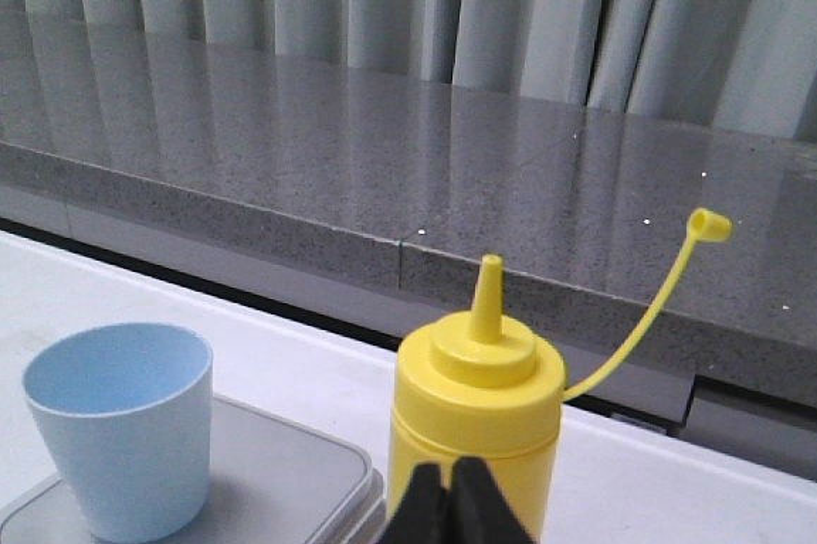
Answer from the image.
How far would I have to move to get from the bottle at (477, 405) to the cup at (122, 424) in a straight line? 149 mm
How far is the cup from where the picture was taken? 279 mm
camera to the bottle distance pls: 226 mm
